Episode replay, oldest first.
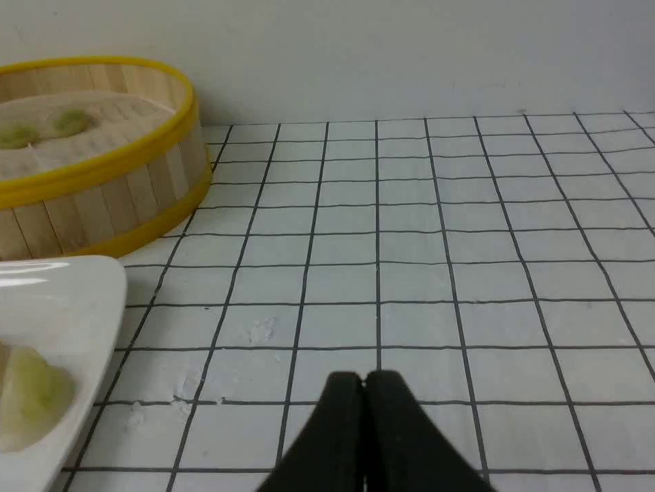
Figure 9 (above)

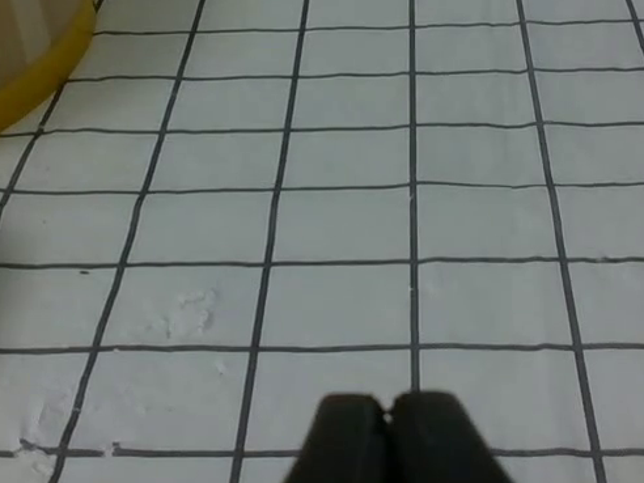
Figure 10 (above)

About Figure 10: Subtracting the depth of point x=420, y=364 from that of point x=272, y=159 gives 0.09 m.
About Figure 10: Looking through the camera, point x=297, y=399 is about 0.33 m away.
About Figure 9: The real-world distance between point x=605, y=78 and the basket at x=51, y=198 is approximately 0.46 m.
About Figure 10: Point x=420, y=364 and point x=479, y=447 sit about 0.23 m from each other.
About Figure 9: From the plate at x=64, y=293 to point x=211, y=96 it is 0.27 m.
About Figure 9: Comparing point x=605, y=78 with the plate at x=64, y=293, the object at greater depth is point x=605, y=78.
